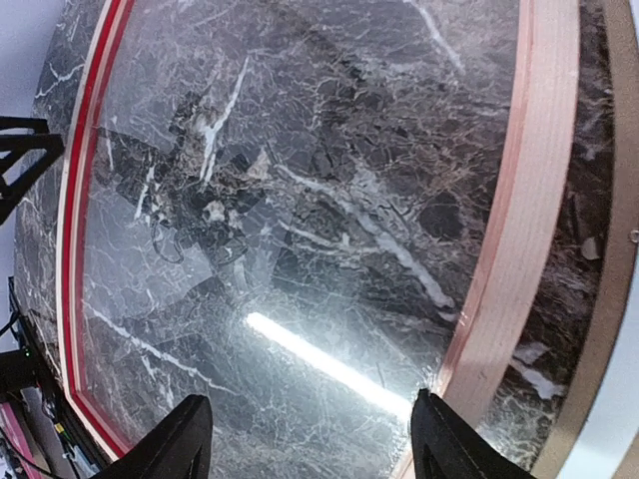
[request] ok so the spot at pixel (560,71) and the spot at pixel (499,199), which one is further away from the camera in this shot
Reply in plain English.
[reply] Of the spot at pixel (560,71) and the spot at pixel (499,199), the one sitting further away is the spot at pixel (499,199).
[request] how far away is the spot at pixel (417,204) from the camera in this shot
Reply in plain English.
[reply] In camera coordinates, the spot at pixel (417,204) has a depth of 120 millimeters.
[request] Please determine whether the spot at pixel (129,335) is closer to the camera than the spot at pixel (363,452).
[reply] Nope
